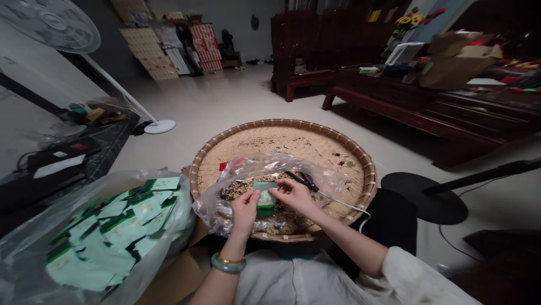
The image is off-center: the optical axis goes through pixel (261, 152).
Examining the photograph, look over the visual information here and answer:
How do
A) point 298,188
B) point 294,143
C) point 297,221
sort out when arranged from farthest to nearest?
point 294,143
point 297,221
point 298,188

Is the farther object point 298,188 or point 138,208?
point 138,208

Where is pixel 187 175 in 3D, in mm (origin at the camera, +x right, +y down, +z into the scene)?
(-274, 113, 489)

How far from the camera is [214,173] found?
0.578 metres

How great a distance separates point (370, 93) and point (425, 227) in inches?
52.63

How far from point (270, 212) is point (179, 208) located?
0.731 feet

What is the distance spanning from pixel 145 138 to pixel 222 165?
1.616 m

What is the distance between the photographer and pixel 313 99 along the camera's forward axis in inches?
77.21

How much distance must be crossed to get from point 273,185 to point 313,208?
4.06 inches

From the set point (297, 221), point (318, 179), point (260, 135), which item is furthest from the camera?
point (260, 135)

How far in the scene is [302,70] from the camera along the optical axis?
1.673 metres

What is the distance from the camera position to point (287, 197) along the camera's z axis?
0.291 metres

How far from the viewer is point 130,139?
1.555m

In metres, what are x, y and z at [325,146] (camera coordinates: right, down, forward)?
(0.306, -0.039, 0.626)

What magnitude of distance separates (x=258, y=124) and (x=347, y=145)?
456 millimetres

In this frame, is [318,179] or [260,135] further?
[260,135]

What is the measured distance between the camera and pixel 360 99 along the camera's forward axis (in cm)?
127.8

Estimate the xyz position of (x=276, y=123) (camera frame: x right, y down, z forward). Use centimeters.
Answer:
(8.6, -21.3, 73.8)

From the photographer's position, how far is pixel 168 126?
1.645 m

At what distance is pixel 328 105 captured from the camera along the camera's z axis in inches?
66.58

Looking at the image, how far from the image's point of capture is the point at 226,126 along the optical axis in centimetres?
179.0

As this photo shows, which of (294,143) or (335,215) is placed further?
(294,143)

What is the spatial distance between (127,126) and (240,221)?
2.189 metres
